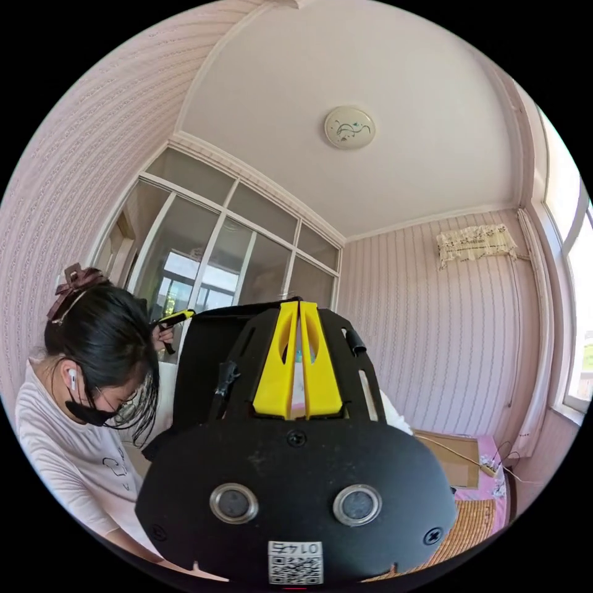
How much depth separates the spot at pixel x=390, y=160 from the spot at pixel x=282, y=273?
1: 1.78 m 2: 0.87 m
2: 0.87 m
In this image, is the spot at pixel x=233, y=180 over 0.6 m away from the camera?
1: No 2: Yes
2: Yes
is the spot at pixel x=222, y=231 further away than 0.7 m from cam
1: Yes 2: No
1: Yes
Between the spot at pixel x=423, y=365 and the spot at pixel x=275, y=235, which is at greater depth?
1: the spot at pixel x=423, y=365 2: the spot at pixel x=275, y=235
2: the spot at pixel x=275, y=235
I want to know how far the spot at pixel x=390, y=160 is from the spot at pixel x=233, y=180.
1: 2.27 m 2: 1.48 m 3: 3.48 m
2: 1.48 m
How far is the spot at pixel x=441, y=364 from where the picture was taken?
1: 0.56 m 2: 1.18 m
2: 1.18 m
